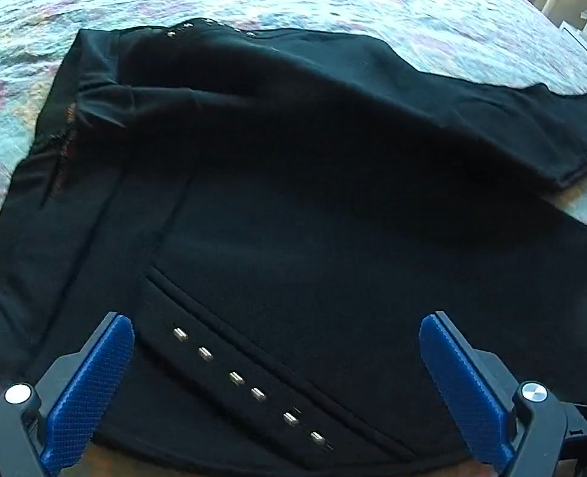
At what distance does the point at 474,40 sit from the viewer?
0.53 m

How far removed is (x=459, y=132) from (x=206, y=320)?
0.24 metres

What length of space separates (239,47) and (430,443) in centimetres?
29.9

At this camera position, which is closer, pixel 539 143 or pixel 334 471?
pixel 334 471

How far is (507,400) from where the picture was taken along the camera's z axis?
0.232ft

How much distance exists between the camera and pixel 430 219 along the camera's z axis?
0.853 feet

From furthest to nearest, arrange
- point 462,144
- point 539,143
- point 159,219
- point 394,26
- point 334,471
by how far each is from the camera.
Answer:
1. point 394,26
2. point 539,143
3. point 462,144
4. point 159,219
5. point 334,471

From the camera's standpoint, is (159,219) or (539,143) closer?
(159,219)

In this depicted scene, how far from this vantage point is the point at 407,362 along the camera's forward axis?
0.20 meters

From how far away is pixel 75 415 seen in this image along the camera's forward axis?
0.07 meters

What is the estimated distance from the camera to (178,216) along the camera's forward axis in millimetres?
212

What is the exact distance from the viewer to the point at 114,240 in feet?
0.64

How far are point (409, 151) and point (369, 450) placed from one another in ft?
0.72

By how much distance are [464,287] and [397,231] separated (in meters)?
0.06

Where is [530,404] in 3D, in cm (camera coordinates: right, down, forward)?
(5.4, 3.8, 6.6)

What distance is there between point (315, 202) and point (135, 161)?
0.12 m

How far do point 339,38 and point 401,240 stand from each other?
0.21 meters

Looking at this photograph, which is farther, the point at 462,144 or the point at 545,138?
the point at 545,138

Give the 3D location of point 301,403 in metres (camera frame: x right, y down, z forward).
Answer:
(0.005, 0.081, 0.171)

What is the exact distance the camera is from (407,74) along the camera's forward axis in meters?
0.30

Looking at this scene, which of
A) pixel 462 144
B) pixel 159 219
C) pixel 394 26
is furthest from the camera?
pixel 394 26

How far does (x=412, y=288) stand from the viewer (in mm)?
225

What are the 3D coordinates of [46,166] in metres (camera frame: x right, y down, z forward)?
(-0.167, -0.047, 0.208)
